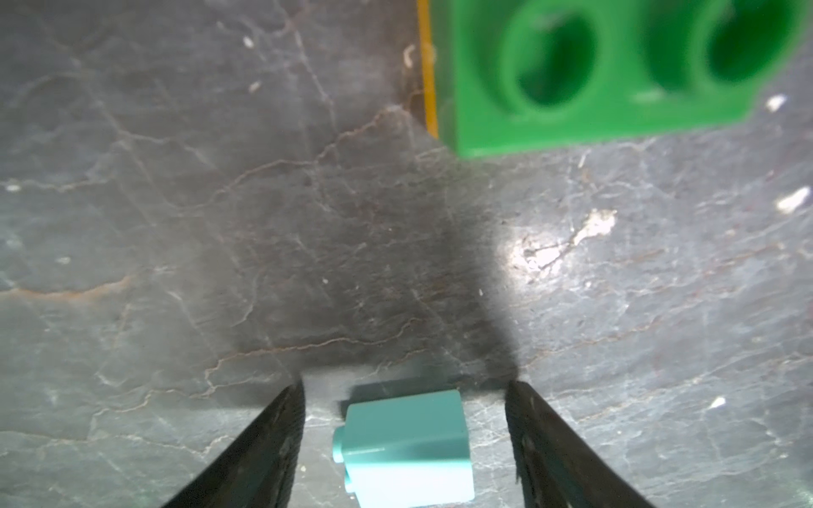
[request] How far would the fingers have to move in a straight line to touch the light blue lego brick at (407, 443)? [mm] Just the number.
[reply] 12
